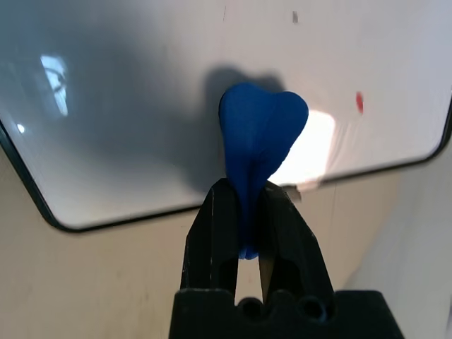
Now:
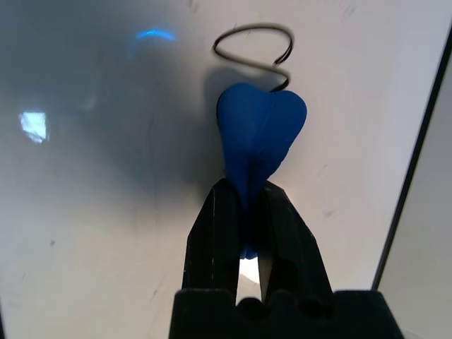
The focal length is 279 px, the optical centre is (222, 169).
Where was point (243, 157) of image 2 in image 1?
moved
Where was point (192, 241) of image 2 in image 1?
on the gripper
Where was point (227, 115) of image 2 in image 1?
moved
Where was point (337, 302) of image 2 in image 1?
on the gripper
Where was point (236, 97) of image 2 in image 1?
moved
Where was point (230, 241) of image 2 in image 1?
on the gripper
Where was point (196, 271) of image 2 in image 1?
on the gripper
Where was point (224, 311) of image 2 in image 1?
on the gripper
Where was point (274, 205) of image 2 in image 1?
on the gripper
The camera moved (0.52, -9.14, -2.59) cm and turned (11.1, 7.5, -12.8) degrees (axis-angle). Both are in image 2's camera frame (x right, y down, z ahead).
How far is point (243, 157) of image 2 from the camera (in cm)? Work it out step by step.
Same point in image 1: it moved, so can't triangulate
Depth by eye: about 10.7 cm
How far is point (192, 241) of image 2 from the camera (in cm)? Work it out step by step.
Same point in image 1: it moves with the camera, so can't triangulate
Depth by eye: about 8.2 cm
